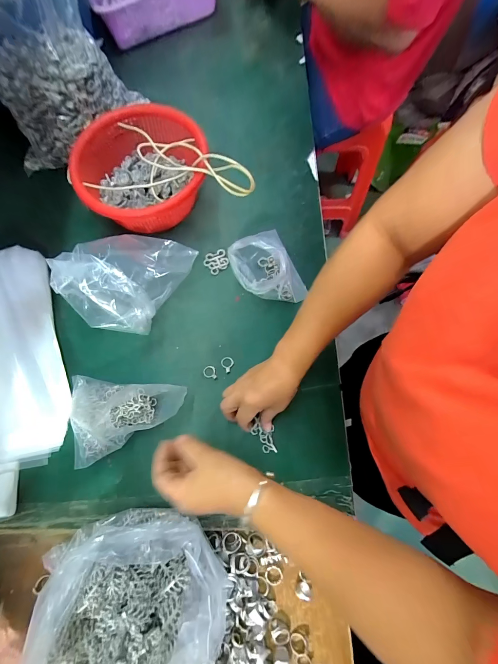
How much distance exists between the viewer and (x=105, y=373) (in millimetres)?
434

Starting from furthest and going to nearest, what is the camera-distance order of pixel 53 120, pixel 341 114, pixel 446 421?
pixel 341 114 > pixel 53 120 > pixel 446 421

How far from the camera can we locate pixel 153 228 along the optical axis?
20.24 inches

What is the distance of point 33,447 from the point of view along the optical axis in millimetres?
383

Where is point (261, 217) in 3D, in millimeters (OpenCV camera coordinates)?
(18, -199, 557)

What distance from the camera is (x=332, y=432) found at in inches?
16.85

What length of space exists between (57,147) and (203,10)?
0.425 m

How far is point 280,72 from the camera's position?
0.664 metres

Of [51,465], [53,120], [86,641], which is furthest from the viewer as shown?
[53,120]

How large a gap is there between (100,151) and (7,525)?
61.3 centimetres

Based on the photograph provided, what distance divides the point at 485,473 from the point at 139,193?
594 mm

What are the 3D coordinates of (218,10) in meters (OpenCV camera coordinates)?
(-0.069, -0.628, 0.663)

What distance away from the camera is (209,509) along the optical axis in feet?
0.779

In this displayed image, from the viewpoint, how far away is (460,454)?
182mm

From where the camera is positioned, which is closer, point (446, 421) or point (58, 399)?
point (446, 421)

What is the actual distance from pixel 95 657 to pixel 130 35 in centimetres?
104.3

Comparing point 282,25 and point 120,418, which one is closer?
point 120,418

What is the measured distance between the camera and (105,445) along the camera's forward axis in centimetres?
37.2

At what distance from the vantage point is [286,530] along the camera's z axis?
21.8cm

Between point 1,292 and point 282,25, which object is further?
point 282,25

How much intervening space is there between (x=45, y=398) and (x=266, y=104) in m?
0.703

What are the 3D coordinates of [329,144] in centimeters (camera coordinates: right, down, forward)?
(22.7, -53.0, 94.1)

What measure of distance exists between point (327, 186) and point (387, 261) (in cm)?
126.5
